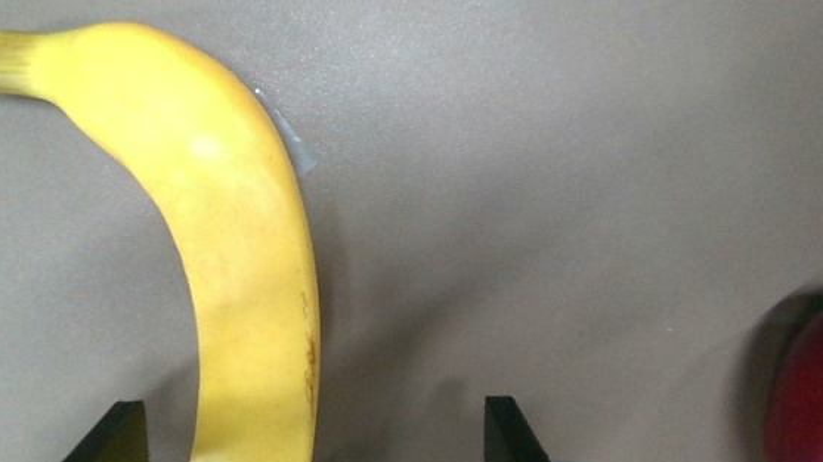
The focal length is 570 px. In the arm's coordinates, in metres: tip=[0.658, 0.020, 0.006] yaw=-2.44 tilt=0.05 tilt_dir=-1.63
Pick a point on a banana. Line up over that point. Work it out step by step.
Banana: at (240, 279)
Going straight down, the gripper lands at: (318, 411)
Offset right in the picture ≈ -0.017 m
Offset up in the picture ≈ 0.043 m
Picture right, in the arm's axes = (cos(yaw), sin(yaw)) = (cos(-2.44), sin(-2.44)) = (-0.764, -0.645)
Picture up, in the arm's axes = (-sin(yaw), cos(yaw)) = (0.645, -0.764)
Move = offset right * picture right + offset up * picture up = -0.017 * (-0.764, -0.645) + 0.043 * (0.645, -0.764) = (0.041, -0.022) m
Target = tip + move = (0.658, 0.020) + (0.041, -0.022) = (0.699, -0.002) m
Length of the move = sqrt(0.041^2 + (-0.022)^2) = 0.047 m
Lined up to begin with (within 0.02 m)? 0.047 >= 0.02, so no
